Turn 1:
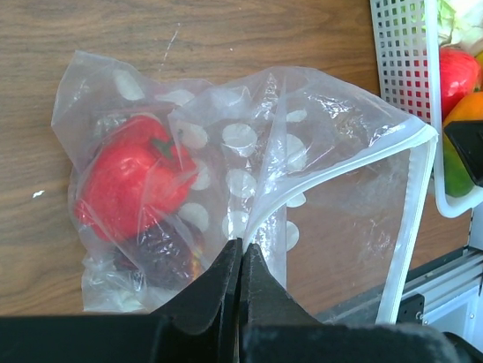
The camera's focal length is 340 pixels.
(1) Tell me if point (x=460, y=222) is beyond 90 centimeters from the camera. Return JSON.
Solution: {"answer": false}
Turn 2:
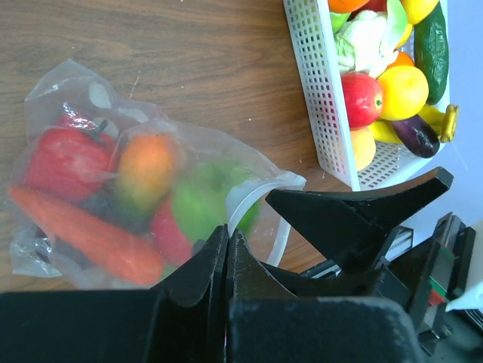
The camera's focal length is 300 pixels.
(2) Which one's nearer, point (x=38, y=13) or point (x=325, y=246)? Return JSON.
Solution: {"answer": "point (x=325, y=246)"}
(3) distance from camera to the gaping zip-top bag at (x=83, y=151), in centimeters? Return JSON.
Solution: {"answer_cm": 28.7}
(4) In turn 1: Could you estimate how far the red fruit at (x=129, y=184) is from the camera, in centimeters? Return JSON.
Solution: {"answer_cm": 25.7}
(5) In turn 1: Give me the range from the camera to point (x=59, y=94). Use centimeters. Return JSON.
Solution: {"answer_cm": 27.1}
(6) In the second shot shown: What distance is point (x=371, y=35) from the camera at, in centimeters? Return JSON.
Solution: {"answer_cm": 38.5}
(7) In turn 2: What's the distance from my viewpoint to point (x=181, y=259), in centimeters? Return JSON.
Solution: {"answer_cm": 24.4}
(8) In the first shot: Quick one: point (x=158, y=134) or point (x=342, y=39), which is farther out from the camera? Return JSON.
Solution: {"answer": "point (x=342, y=39)"}
